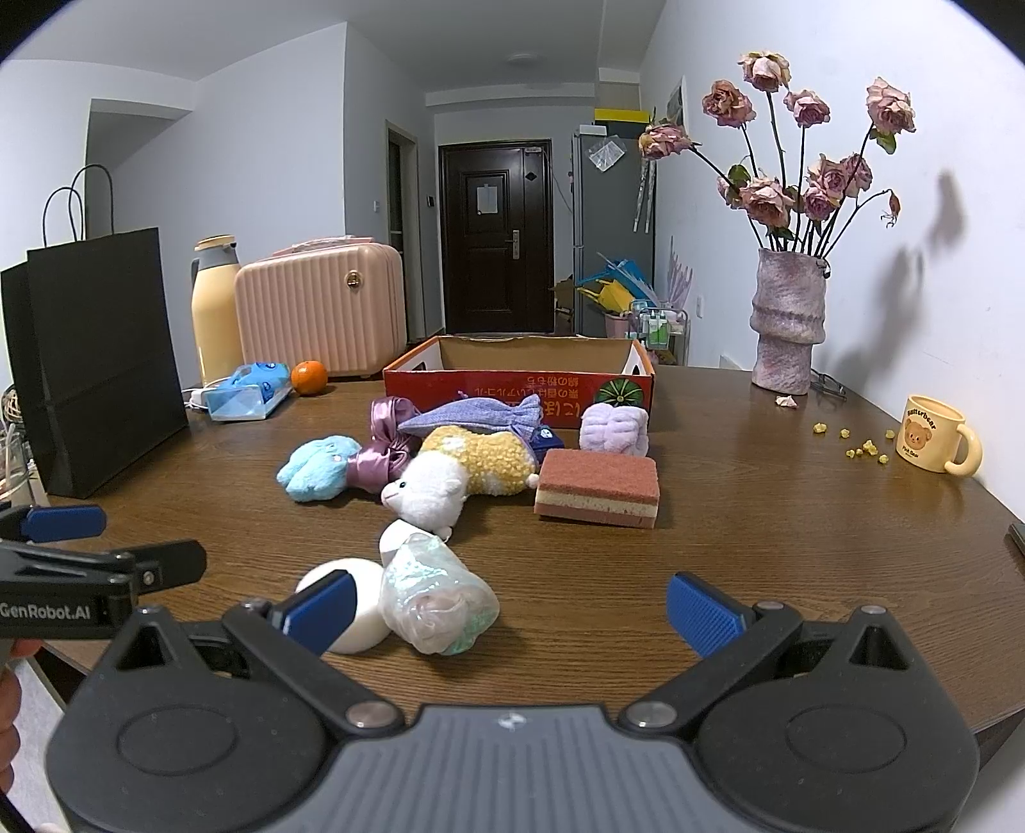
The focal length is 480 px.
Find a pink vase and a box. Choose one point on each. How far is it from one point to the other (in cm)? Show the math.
Pink vase: pixel (788, 319), depth: about 65.2 cm
Box: pixel (592, 377), depth: about 53.7 cm
Offset across the image: about 37.5 cm
Depth offset = 65.2 - 53.7 = 11.5 cm
Distance = sqrt(offset across the image^2 + depth offset^2) = sqrt(37.5^2 + 11.5^2) = 39.2 cm
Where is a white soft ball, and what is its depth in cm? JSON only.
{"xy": [368, 628], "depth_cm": 26.0}
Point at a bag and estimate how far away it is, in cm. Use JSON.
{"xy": [112, 366], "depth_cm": 46.3}
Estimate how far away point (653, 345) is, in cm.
213.6
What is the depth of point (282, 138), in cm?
236.3
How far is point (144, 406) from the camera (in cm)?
53.9
